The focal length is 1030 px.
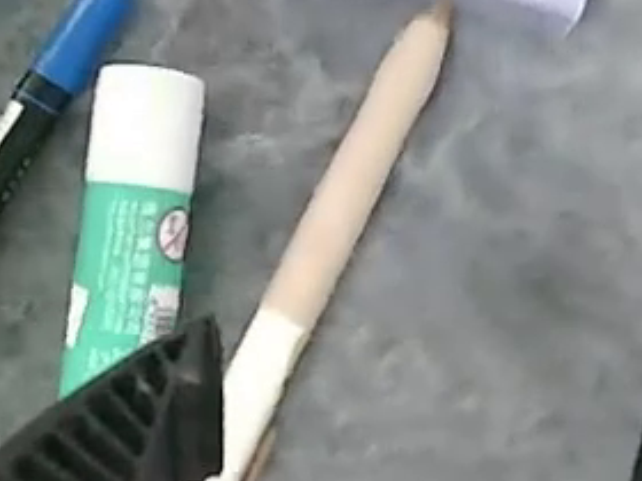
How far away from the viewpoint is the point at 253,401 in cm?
18.7

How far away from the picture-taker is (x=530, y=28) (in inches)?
7.93

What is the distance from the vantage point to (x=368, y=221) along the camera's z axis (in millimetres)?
197

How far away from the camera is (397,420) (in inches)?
7.59

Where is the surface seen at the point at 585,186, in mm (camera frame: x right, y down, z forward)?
(50, -10, 197)

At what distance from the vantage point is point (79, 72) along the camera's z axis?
196 mm

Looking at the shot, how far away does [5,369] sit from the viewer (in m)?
0.198

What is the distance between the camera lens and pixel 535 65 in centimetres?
20.1

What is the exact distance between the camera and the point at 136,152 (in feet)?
0.604

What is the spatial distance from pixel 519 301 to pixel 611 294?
0.056ft

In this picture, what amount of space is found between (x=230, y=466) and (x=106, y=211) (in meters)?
0.051

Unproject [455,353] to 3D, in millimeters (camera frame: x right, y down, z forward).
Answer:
(25, 21, 193)

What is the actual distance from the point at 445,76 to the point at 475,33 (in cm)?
1.1

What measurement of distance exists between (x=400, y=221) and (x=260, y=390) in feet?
0.136

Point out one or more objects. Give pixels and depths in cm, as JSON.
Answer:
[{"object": "pencil", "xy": [340, 191], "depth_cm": 19.2}, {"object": "glue stick", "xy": [136, 223], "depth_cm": 18.2}]
